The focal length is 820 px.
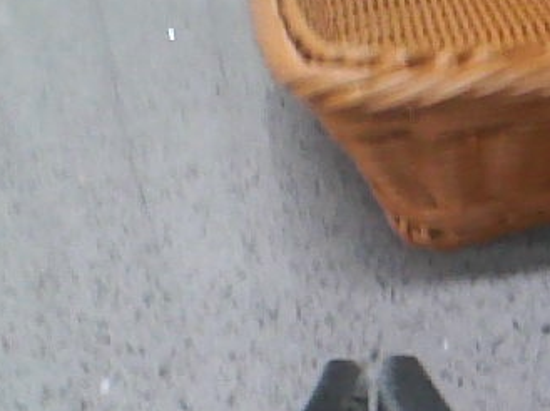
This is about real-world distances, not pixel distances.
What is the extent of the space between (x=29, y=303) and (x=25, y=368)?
0.099ft

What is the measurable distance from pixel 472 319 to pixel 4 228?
0.545ft

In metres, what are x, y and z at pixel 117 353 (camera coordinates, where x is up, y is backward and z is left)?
(-0.040, -0.226, 0.042)

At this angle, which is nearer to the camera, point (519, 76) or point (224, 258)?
point (519, 76)

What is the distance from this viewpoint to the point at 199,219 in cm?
28.0

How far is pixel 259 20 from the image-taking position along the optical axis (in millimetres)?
235

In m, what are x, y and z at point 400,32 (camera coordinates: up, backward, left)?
(0.080, -0.379, -0.058)

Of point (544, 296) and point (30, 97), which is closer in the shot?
point (544, 296)

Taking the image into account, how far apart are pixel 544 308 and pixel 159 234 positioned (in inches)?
4.99

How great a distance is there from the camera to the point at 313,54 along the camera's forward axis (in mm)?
202

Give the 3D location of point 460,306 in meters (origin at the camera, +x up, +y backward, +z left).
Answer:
(-0.028, -0.220, -0.050)

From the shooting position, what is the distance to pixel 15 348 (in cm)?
23.6

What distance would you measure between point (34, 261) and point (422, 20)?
0.695ft

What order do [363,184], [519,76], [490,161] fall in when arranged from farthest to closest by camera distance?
[363,184]
[490,161]
[519,76]

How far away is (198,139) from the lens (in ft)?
1.09

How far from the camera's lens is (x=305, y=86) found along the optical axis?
195 mm

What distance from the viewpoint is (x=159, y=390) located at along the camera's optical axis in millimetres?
212

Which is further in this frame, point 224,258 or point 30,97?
point 30,97

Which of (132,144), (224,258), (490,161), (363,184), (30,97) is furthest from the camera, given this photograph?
(30,97)

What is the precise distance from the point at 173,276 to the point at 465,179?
0.308 ft

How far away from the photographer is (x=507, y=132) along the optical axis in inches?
7.99

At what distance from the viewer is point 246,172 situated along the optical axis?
0.997 ft

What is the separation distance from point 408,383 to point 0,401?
14.8cm
